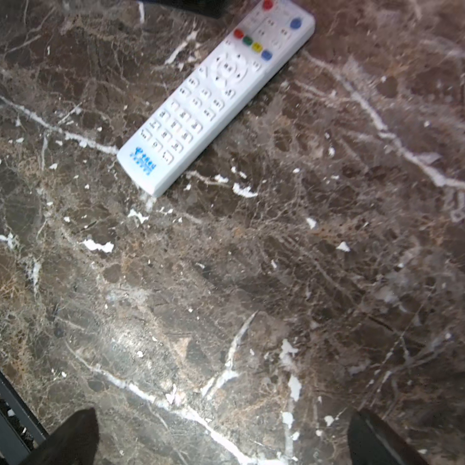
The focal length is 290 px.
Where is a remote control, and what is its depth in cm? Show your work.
Location: (259, 46)
Endpoints: (193, 71), (238, 113)
Size in pixels = sqrt((238 - 193)^2 + (113 - 71)^2) = 62 px
Real size ≈ 5.1 cm
Depth = focal length * real size / size in pixels = 290 * 5.1 / 62 = 23.9 cm
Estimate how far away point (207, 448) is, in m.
0.207
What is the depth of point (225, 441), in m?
0.205
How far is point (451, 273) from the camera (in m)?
0.189
